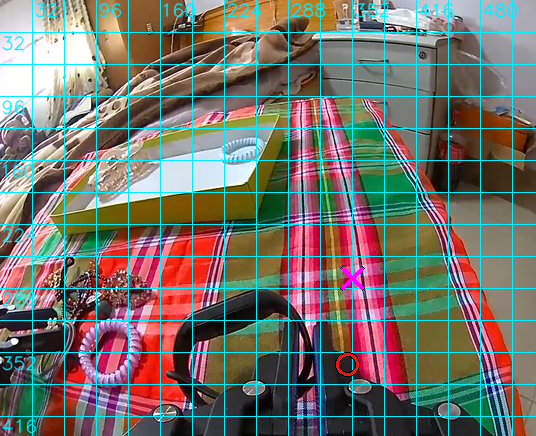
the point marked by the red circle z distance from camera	8.5 centimetres
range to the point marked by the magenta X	16.9 centimetres
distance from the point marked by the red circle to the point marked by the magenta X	8.9 centimetres
